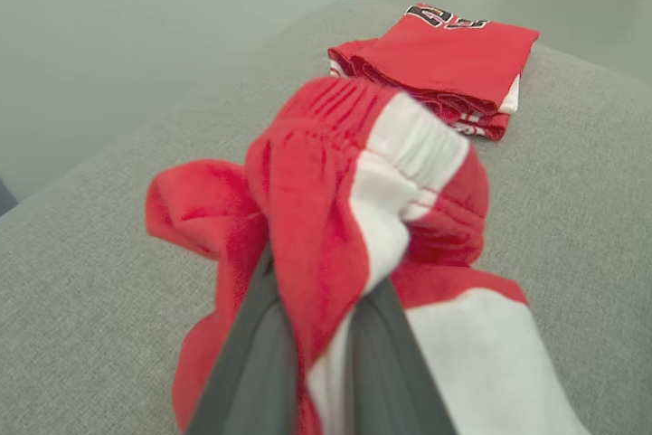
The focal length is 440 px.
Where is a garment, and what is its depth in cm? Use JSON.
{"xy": [444, 56], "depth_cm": 43.9}
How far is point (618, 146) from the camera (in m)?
0.401
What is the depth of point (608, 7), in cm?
173.3
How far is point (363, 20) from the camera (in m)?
0.567
